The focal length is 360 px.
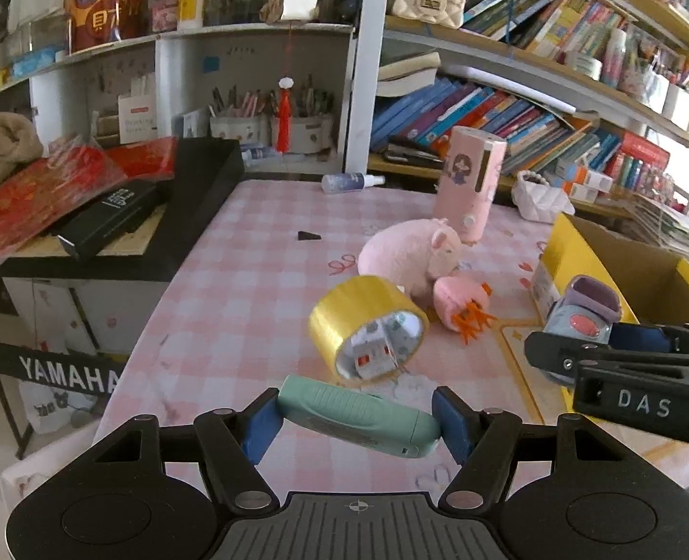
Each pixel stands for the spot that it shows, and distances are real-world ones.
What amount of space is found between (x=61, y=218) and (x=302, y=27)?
1.763 feet

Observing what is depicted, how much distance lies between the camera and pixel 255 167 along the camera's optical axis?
0.70 meters

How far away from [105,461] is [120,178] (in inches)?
22.36

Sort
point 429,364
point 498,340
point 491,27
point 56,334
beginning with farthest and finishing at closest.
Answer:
point 56,334, point 491,27, point 498,340, point 429,364

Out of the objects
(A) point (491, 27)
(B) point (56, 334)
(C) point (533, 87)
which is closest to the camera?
(A) point (491, 27)

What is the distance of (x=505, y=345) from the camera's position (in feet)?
1.14

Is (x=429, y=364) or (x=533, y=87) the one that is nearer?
(x=429, y=364)

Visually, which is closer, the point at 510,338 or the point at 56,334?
the point at 510,338

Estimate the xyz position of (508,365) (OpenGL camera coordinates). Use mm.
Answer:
(161, -82, -323)

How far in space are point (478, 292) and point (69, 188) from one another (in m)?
0.65

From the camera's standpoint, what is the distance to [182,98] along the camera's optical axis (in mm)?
712

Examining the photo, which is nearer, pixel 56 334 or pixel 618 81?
pixel 618 81

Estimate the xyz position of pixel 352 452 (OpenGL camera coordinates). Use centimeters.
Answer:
(0.5, -12.4, -24.1)

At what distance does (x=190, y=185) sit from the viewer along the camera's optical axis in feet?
1.70

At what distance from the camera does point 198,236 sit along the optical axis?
47.3cm

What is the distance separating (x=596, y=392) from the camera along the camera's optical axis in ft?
0.33

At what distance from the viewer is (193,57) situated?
2.324ft

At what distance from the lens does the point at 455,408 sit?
0.12 meters

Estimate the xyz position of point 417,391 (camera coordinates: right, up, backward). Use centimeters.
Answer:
(6.2, -9.4, -29.1)

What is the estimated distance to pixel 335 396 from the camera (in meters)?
0.13

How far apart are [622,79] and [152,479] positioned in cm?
96.2

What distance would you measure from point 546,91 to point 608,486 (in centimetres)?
92.5

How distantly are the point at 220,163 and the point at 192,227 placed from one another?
169mm
